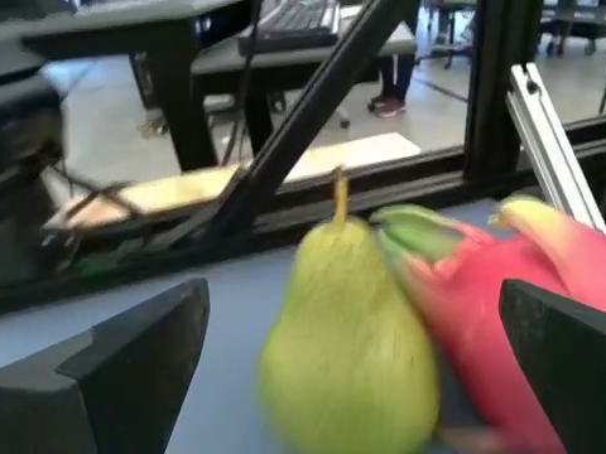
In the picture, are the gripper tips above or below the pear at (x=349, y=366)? above
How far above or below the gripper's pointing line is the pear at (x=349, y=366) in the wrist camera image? 4.1 centimeters down
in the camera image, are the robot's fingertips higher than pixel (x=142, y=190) no
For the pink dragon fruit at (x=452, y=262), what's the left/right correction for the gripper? 5.0 centimeters to the right
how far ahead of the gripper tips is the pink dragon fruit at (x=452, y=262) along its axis 6.7 centimeters
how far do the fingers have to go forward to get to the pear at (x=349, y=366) 2.5 centimeters
